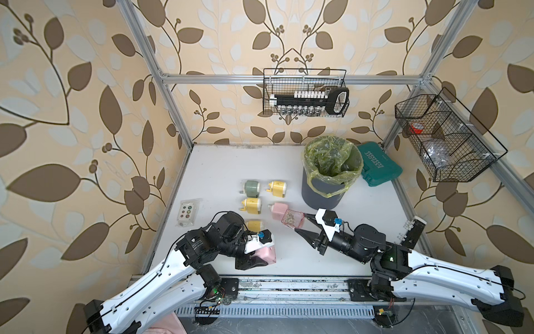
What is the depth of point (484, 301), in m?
0.461
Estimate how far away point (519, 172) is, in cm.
57.8
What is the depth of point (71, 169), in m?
0.554
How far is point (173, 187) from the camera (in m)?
1.104
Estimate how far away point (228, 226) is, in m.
0.539
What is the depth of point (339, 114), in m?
0.906
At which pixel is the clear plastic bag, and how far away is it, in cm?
(438, 151), 74.0 cm
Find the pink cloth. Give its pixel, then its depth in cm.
(170, 324), 69.7 cm
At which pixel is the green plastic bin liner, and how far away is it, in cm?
(338, 159), 82.4 cm
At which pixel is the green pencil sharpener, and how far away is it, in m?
(252, 188), 0.963 m
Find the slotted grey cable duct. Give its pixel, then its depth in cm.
(275, 312), 71.3 cm
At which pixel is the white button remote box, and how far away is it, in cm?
(187, 210), 92.9 cm
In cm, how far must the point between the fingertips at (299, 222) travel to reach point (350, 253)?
16.4
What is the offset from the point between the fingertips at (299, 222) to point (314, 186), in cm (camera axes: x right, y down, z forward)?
8.1, -9.7, 16.4
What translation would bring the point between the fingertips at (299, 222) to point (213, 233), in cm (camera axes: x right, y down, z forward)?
-24.1, 0.8, -8.0
